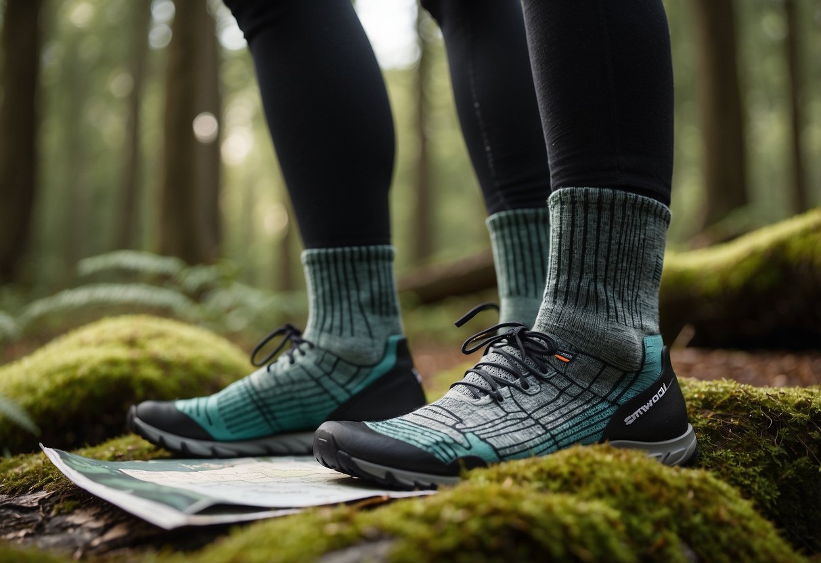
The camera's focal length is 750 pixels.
> Give the true size of the hiking shoe at 517,415 along its longest axis.
a: 0.06 metres b: 0.26 metres c: 0.12 metres
b
> Looking at this picture, how long is the sock ribbed cuff at 604,270?
a: 0.12 metres b: 0.19 metres c: 0.08 metres d: 0.29 metres
a
> Determine the length of the shoe's black toe cap at 381,451.
a: 0.11 metres b: 0.08 metres
a
> I'd like to know the width of the hiking shoe at 517,415.
a: 0.45 metres b: 0.21 metres c: 0.09 metres
c
